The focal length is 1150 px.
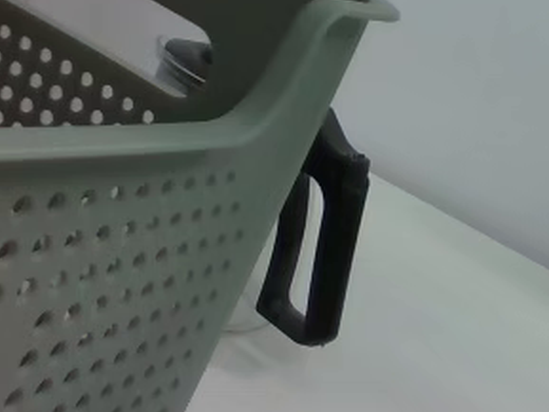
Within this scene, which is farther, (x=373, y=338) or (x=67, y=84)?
(x=373, y=338)

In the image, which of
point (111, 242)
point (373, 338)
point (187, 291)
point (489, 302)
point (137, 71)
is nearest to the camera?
point (111, 242)

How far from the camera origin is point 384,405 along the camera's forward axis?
0.561m

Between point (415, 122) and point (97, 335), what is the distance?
26.58 inches

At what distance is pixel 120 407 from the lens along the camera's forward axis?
1.062 ft

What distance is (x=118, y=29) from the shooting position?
704 mm

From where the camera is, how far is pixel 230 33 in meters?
0.389

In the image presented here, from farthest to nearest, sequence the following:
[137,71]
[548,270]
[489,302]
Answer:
[548,270] > [489,302] > [137,71]

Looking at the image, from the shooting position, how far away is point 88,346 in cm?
29.0

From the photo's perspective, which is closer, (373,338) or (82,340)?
(82,340)

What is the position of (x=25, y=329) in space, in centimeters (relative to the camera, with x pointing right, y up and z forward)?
(-5.4, -2.7, 26.1)

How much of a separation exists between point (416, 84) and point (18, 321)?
709 mm

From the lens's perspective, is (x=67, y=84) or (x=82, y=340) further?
(x=67, y=84)

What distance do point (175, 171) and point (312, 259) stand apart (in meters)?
0.368

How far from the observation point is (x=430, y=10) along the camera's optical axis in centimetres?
91.9

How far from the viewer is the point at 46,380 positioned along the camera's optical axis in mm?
282

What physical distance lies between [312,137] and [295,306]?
27.2cm

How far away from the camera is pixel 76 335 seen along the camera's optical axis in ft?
0.921

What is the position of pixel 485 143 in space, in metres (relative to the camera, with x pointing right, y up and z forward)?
(0.169, 0.050, 0.916)

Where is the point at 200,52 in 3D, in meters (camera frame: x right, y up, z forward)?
(-0.035, 0.074, 0.554)

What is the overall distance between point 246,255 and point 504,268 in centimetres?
53.6

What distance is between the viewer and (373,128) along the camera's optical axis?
95.6 centimetres

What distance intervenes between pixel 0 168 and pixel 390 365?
41.5 centimetres
